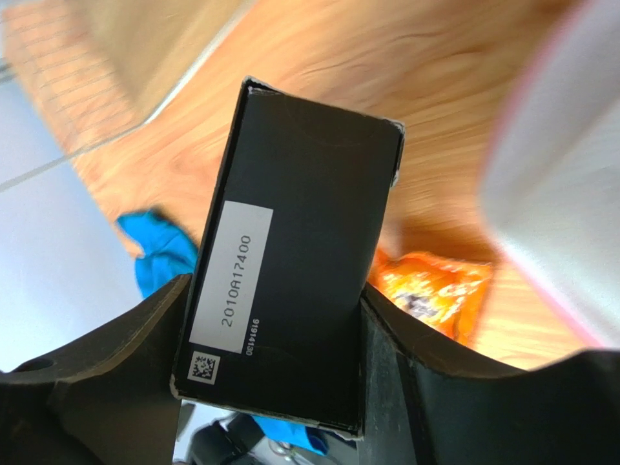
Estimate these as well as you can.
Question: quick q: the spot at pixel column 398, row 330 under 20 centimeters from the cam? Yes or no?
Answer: Yes.

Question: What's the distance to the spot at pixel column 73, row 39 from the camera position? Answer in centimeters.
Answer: 45.4 centimeters.

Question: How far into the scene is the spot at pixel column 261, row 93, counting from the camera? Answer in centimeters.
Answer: 12.4 centimeters.

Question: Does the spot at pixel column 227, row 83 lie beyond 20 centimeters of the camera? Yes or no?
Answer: Yes.

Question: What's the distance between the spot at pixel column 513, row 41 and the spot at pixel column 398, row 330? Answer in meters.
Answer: 0.143 meters.

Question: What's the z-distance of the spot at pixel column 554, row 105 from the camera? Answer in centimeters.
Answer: 13.6 centimeters.

